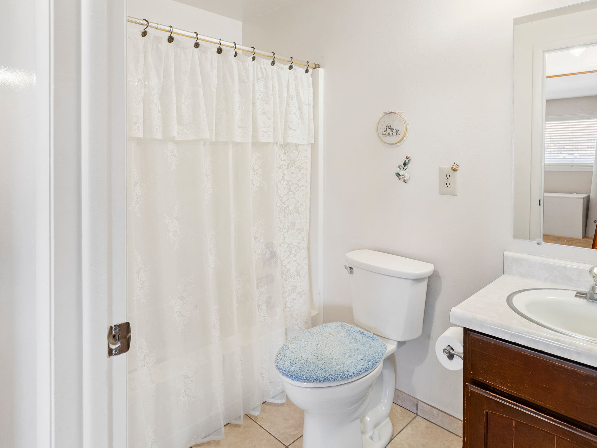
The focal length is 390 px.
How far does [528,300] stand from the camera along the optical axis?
1.29 meters

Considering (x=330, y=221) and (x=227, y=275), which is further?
(x=330, y=221)

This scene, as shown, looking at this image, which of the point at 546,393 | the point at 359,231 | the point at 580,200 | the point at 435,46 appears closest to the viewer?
the point at 546,393

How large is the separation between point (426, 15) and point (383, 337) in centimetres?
149

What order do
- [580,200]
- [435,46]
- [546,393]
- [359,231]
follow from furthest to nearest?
[359,231] > [435,46] > [580,200] > [546,393]

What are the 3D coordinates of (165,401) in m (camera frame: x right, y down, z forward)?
(-0.57, 0.76, 1.63)

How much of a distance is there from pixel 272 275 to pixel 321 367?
659mm

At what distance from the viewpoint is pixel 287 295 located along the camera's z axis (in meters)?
2.13

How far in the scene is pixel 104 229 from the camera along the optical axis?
62 cm

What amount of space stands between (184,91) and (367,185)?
1.02 m

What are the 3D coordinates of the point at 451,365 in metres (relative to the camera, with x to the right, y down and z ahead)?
(0.54, 0.50, 1.37)

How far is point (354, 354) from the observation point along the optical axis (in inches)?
61.3

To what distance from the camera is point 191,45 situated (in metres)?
1.61

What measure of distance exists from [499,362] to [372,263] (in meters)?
0.77

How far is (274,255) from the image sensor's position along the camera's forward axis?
2017 mm

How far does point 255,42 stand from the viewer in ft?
8.48

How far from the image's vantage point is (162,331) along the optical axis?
1.61 m

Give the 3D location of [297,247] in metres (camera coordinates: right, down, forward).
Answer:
(-0.01, 0.13, 2.17)

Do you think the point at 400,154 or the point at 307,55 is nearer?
the point at 400,154

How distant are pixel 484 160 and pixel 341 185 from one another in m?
0.77

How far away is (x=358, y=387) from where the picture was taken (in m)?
1.47

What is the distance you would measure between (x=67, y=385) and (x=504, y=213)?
1.60 m
